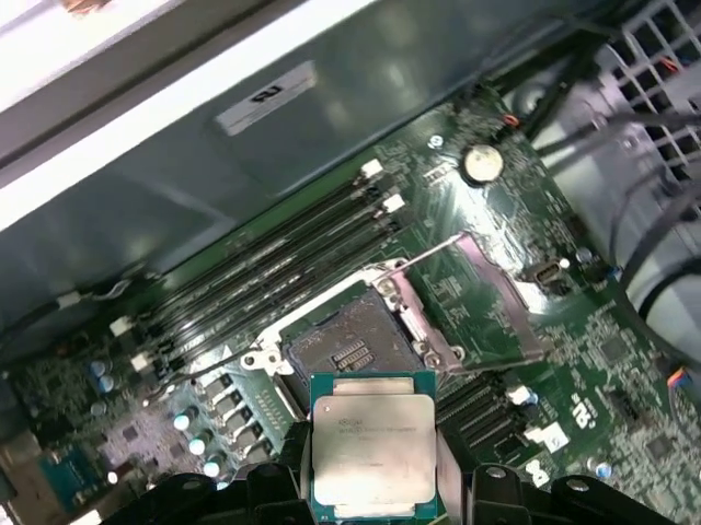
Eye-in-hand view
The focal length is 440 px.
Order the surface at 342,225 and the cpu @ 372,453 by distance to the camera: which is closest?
cpu @ 372,453
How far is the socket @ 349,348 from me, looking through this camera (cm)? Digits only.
22.8
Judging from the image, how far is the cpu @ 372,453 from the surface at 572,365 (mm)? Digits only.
141
